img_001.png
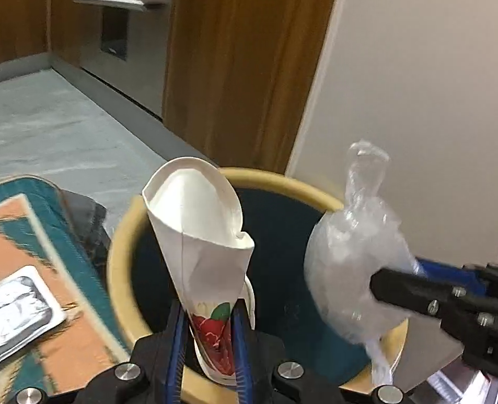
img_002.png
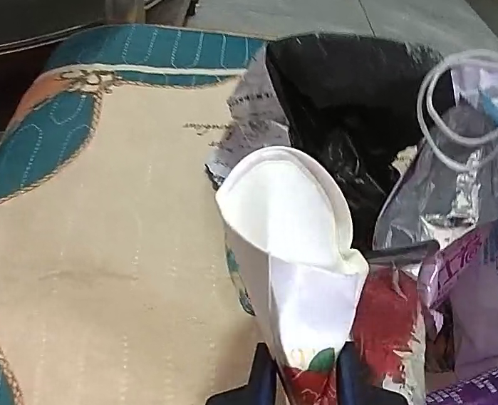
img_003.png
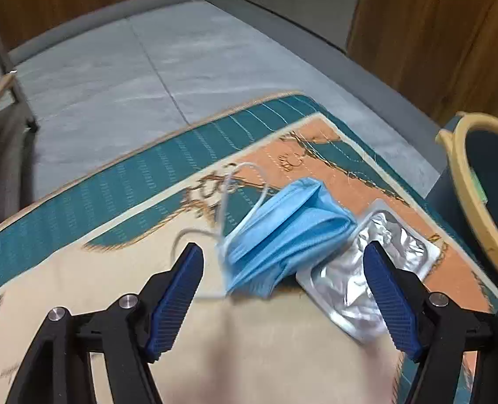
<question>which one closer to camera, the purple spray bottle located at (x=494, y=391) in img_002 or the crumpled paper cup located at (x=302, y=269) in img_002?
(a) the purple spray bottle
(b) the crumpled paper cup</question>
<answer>(b) the crumpled paper cup</answer>
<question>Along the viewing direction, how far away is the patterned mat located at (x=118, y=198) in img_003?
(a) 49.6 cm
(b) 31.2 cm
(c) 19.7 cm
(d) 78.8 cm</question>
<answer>(c) 19.7 cm</answer>
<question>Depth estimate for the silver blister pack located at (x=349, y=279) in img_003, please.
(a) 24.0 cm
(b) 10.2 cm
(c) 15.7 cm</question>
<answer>(c) 15.7 cm</answer>
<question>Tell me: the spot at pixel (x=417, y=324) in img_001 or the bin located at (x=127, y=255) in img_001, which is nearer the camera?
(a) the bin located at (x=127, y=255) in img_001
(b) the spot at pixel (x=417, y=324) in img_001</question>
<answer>(a) the bin located at (x=127, y=255) in img_001</answer>
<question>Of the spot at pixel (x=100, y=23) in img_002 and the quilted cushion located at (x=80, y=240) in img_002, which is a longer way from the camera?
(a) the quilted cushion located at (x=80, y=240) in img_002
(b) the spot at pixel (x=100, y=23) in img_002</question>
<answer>(b) the spot at pixel (x=100, y=23) in img_002</answer>
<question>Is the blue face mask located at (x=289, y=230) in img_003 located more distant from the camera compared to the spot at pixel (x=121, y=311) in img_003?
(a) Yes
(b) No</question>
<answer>(a) Yes</answer>
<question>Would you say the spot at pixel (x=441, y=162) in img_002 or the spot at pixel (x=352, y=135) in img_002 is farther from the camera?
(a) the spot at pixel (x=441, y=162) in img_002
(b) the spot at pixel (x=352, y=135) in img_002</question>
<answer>(b) the spot at pixel (x=352, y=135) in img_002</answer>
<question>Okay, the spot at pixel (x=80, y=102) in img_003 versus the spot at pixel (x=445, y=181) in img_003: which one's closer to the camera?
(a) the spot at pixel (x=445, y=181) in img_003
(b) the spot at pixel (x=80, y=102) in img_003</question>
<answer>(a) the spot at pixel (x=445, y=181) in img_003</answer>
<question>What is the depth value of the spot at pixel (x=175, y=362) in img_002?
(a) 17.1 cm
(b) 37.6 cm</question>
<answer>(a) 17.1 cm</answer>
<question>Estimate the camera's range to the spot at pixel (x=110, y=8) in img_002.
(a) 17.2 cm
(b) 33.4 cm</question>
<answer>(b) 33.4 cm</answer>
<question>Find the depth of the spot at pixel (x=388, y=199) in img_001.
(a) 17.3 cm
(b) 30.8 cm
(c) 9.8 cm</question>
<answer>(b) 30.8 cm</answer>
